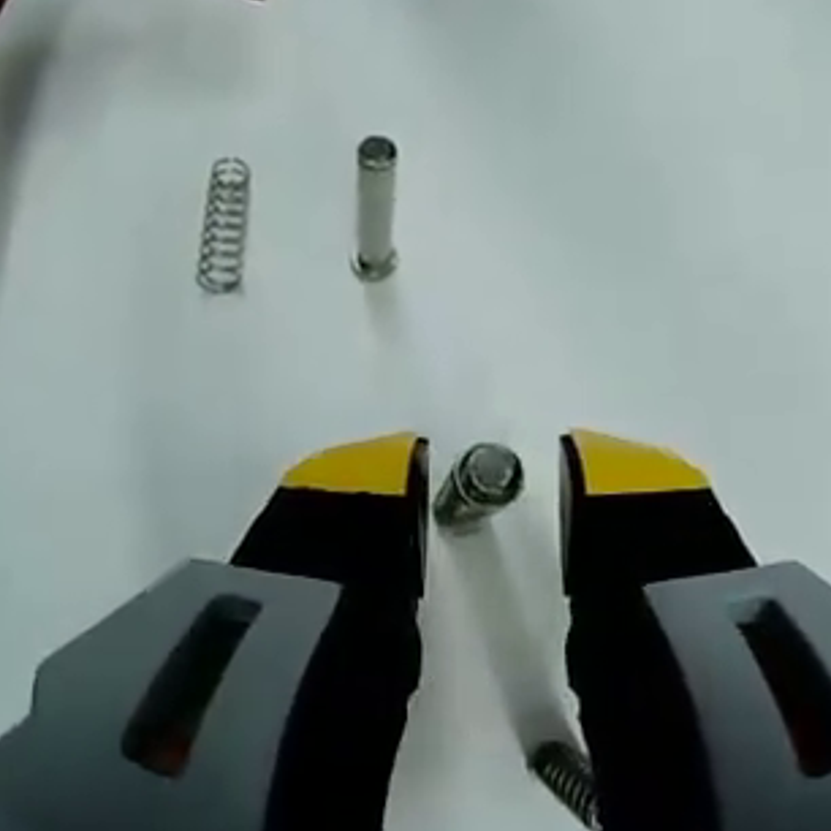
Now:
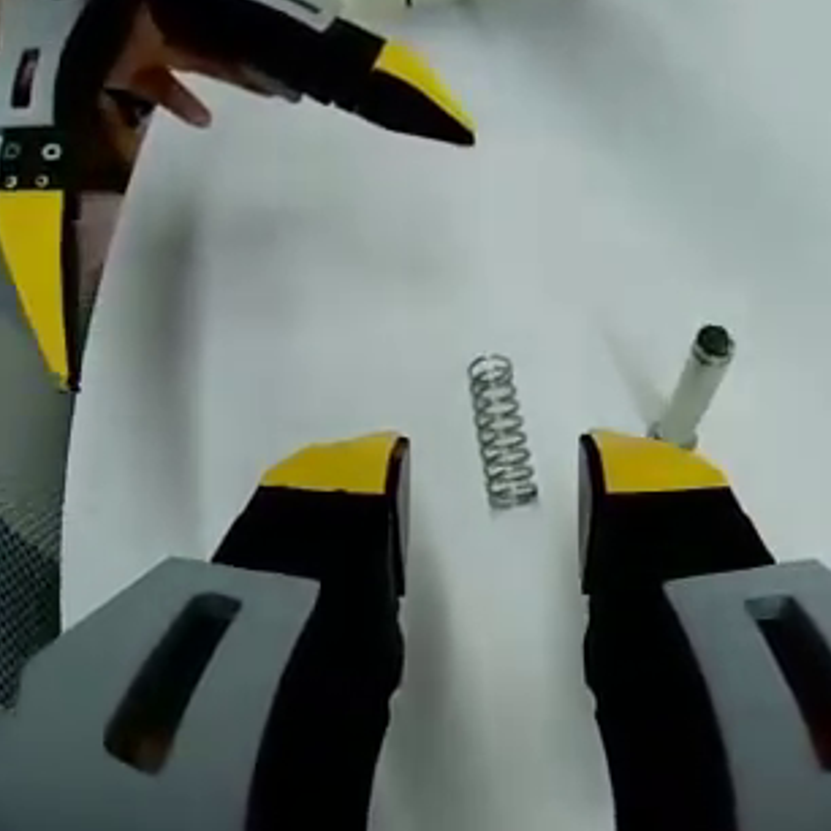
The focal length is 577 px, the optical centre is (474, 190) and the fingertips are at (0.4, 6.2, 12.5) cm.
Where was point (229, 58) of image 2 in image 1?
out of view
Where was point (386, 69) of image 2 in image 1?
out of view
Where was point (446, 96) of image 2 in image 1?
out of view
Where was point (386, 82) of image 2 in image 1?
out of view
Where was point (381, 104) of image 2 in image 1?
out of view
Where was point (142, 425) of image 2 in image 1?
out of view
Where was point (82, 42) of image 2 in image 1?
out of view
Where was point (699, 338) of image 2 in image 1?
[362, 146]
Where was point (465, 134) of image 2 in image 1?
out of view
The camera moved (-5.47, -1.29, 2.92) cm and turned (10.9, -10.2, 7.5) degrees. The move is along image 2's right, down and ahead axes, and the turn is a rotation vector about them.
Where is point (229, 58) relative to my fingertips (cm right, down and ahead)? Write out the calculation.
Match in image 1: out of view, so can't triangulate
Depth ≈ 20.8 cm
Right of the camera ≈ -9.6 cm
Down from the camera ≈ -5.2 cm
Offset = (right, down, depth) - fingertips = (-9.6, -5.2, 20.8) - (0.4, 6.2, 12.5) = (-10.0, -11.4, 8.3) cm
Between the fingers? no
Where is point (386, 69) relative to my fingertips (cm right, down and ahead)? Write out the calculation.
Match in image 1: out of view, so can't triangulate
Depth ≈ 20.6 cm
Right of the camera = (x - centre x) * depth / focal length = (386 - 474) * 20.6 / 577 = -3.1 cm
Down from the camera = (y - centre y) * depth / focal length = (69 - 190) * 20.6 / 577 = -4.3 cm
Offset = (right, down, depth) - fingertips = (-3.1, -4.3, 20.6) - (0.4, 6.2, 12.5) = (-3.5, -10.5, 8.1) cm
Between the fingers? no
